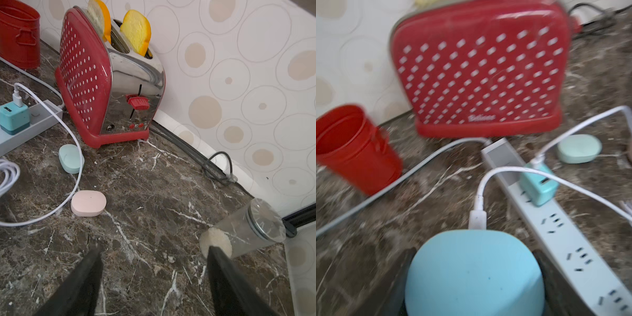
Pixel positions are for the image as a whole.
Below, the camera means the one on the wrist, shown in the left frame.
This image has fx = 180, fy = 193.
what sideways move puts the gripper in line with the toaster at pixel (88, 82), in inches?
Estimate: 5.1 inches to the left.
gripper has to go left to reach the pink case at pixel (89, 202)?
Yes.
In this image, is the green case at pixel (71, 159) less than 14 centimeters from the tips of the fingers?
No.
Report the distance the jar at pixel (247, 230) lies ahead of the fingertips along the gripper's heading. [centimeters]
The jar at pixel (247, 230) is 14.9 centimeters ahead.
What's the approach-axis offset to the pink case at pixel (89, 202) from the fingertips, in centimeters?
Estimated 18.2 centimeters.
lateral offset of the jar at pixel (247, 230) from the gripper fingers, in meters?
0.151 meters to the right, more or less.
